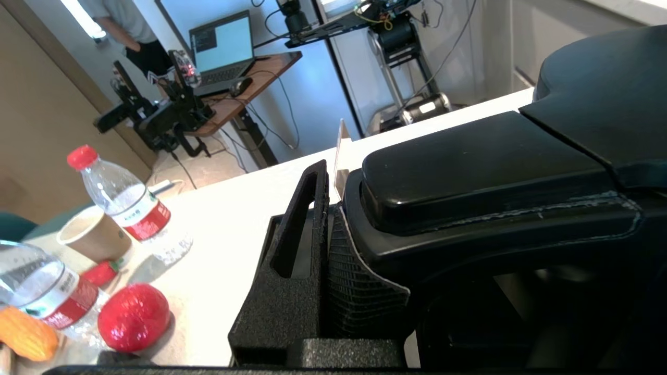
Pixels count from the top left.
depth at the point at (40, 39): 2211 mm.
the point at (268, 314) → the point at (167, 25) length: 1838 mm.
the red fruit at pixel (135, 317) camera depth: 398 mm.
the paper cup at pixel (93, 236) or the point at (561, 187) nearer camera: The point at (561, 187).
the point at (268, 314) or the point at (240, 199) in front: The point at (268, 314).
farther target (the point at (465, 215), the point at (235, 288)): The point at (235, 288).
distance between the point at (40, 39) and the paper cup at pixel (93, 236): 2539 mm.
